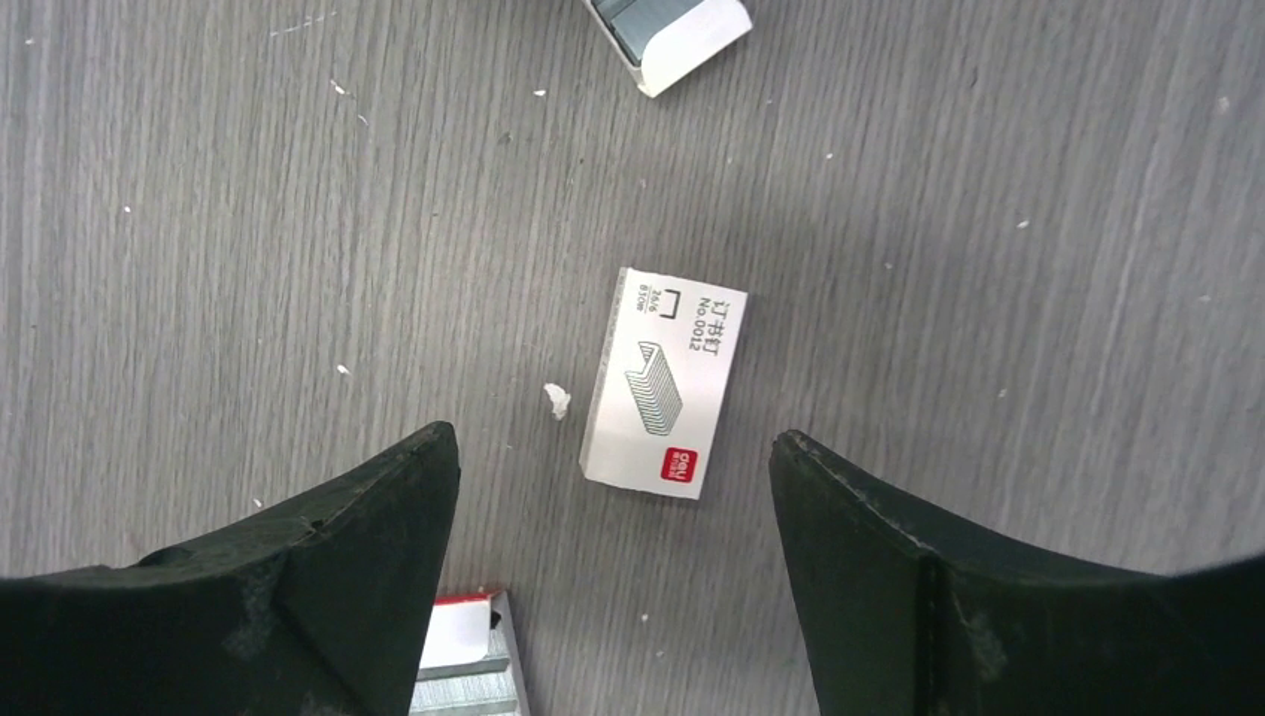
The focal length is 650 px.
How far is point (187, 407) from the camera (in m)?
0.190
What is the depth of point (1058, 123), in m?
0.162
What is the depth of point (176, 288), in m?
0.186
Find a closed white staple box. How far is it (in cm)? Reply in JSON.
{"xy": [664, 384], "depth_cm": 15.9}
